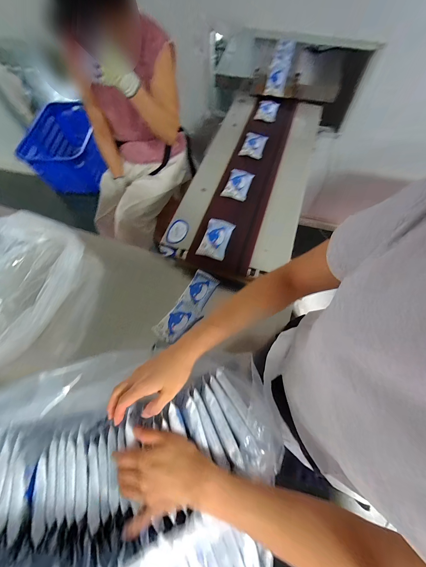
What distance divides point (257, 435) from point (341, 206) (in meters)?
1.70

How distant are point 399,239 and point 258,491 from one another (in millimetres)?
341

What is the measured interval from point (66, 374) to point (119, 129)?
0.98 meters

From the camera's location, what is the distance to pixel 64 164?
1.73 metres

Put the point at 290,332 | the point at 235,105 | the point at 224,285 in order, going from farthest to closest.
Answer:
the point at 235,105, the point at 224,285, the point at 290,332

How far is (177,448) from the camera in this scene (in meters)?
0.31

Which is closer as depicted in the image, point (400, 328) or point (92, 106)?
point (400, 328)

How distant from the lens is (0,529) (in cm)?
34.7

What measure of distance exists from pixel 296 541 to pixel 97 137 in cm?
132.3

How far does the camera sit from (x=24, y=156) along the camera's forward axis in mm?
1643

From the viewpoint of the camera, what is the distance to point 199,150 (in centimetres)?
111.9

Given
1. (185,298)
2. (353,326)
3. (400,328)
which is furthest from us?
(185,298)

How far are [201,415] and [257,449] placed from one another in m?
0.09

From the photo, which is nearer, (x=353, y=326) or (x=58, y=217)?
(x=353, y=326)

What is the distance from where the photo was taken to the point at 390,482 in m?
0.17

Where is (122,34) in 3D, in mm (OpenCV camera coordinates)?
(-282, -781, 698)

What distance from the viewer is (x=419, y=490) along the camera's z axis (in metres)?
0.16

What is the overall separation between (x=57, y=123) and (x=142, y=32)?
1.77 meters

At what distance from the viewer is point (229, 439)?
1.080 feet

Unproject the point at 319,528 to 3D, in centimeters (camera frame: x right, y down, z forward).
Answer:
(12.5, 29.0, 26.3)

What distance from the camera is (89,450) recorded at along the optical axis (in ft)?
1.29

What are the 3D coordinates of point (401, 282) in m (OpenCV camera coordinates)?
(0.164, -0.001, 0.194)

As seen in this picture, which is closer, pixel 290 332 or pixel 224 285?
pixel 290 332
